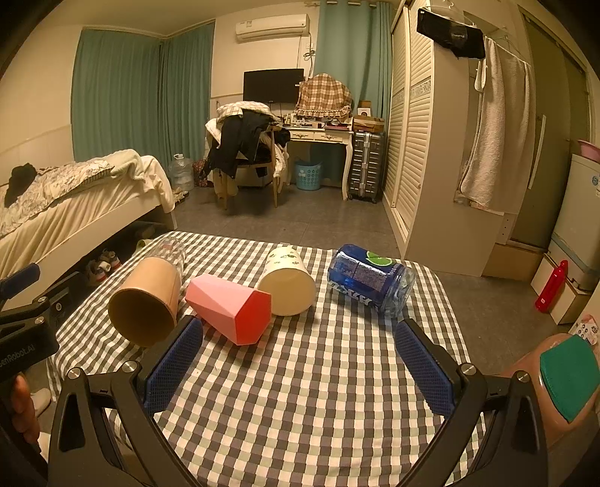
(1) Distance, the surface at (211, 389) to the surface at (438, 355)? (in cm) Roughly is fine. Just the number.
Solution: 21
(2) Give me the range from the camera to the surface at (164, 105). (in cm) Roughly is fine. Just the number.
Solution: 256
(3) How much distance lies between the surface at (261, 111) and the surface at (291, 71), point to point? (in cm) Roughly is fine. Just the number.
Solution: 113
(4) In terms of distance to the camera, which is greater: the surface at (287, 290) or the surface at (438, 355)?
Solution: surface at (287, 290)
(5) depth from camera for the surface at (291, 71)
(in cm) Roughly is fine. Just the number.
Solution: 205
